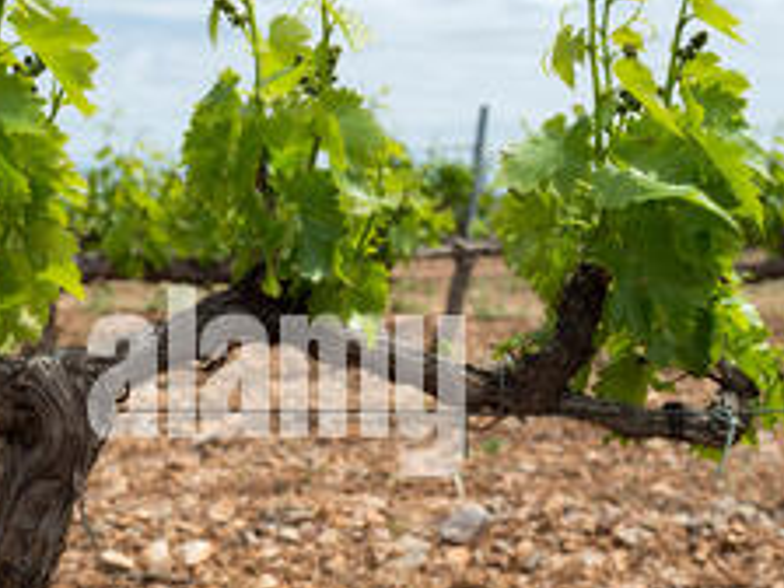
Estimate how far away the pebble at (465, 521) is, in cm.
653.3
